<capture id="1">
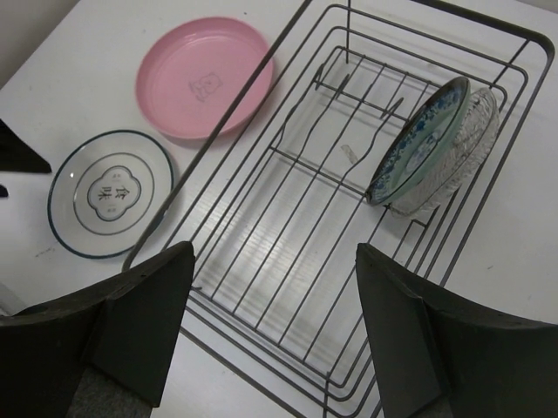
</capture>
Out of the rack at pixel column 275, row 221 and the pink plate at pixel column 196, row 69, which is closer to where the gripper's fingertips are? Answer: rack
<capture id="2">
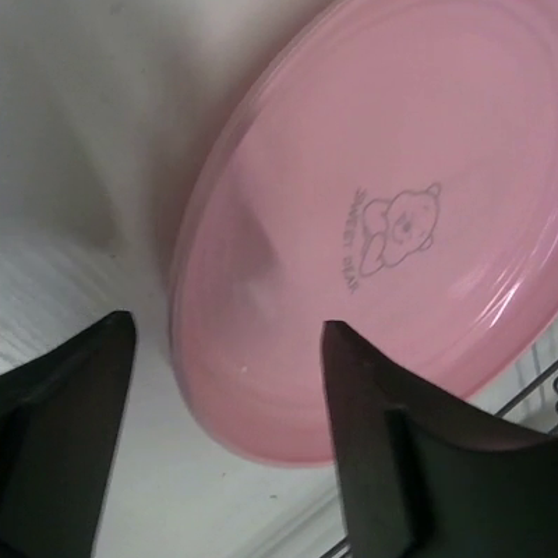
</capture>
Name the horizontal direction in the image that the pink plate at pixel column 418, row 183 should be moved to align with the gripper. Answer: left
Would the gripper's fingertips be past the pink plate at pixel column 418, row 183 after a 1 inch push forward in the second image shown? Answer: No
